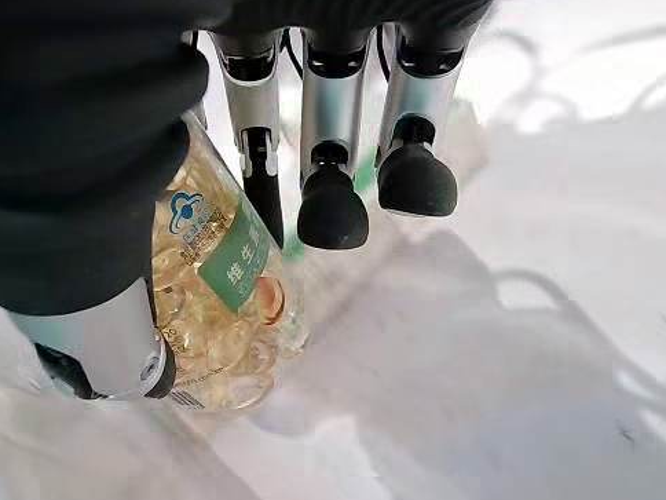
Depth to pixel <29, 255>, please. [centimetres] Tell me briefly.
Its depth is about 5 cm.

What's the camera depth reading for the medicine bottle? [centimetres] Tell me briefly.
It's 10 cm away.

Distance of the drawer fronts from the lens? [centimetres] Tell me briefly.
I can't find the drawer fronts in this picture.

